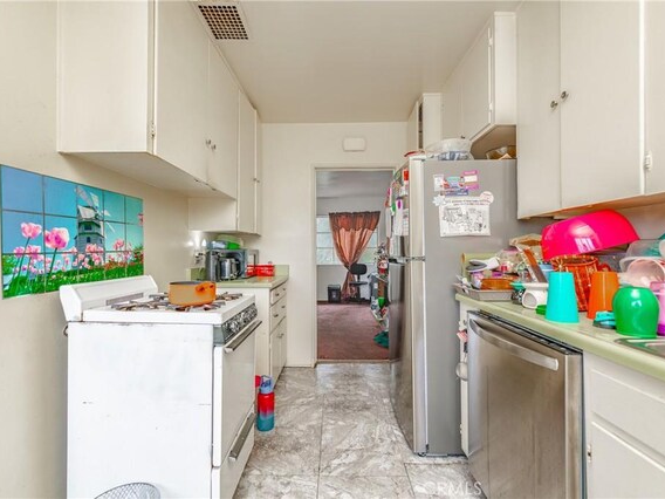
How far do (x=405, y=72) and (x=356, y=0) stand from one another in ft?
2.65

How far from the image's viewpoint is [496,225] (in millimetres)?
1820

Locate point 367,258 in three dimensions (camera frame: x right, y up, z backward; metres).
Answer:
(0.76, -0.19, -7.53)

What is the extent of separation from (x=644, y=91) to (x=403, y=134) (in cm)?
244

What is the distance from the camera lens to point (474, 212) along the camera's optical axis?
180 cm

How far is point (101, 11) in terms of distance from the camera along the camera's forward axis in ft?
4.23

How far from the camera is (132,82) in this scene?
131 cm

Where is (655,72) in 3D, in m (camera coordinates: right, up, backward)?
(0.97, 0.54, -1.02)

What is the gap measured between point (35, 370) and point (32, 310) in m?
0.22

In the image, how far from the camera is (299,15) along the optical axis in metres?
1.86

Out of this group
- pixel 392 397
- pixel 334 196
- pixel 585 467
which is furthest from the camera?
pixel 334 196

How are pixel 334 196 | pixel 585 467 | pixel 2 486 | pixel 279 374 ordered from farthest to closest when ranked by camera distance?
pixel 334 196 → pixel 279 374 → pixel 2 486 → pixel 585 467

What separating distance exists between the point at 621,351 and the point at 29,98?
6.35ft

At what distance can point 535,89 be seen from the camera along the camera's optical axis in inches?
65.0

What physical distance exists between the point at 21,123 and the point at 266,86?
5.93 ft

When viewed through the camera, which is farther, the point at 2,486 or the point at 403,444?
the point at 403,444

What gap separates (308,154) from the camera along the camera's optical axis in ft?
11.3

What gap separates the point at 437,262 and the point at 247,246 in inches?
85.4

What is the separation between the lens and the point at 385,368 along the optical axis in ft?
10.8

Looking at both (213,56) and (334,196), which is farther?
(334,196)

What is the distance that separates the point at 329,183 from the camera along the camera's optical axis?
600 cm

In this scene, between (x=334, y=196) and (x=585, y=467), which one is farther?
(x=334, y=196)

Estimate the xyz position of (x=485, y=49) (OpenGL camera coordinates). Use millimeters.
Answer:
(872, 1139, -1942)
